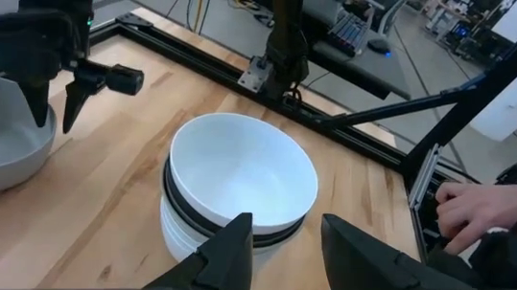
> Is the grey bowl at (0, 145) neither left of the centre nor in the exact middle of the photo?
no
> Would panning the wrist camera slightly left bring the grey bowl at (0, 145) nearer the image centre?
yes
